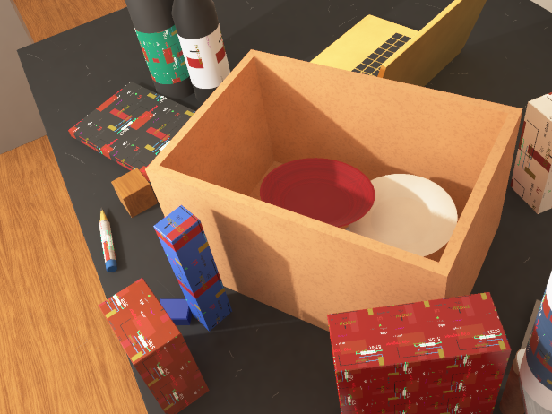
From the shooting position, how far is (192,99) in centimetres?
119.4

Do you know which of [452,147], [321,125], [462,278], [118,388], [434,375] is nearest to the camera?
[434,375]

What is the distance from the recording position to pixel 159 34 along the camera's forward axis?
1087mm

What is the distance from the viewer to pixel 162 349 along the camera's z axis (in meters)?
0.688

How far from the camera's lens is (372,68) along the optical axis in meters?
1.160

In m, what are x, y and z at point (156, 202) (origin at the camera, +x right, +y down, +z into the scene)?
(-0.199, -0.008, 1.025)

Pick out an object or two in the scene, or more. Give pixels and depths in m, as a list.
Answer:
- box [155,347]: 0.684 m
- block [177,311]: 0.866 m
- book [132,126]: 1.142 m

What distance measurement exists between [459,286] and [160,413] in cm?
40.0

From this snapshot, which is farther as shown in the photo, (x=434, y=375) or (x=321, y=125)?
(x=321, y=125)

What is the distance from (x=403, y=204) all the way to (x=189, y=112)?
47.8 centimetres

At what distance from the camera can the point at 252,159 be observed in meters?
0.981

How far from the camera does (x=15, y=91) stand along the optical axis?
2214 millimetres

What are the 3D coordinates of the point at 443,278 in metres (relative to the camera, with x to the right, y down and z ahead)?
(0.163, 0.069, 0.617)

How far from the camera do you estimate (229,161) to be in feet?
3.018

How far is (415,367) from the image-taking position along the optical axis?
574 mm

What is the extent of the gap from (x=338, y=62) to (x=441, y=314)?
2.316 feet

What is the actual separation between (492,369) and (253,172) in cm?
51.4

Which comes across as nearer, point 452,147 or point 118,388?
point 452,147
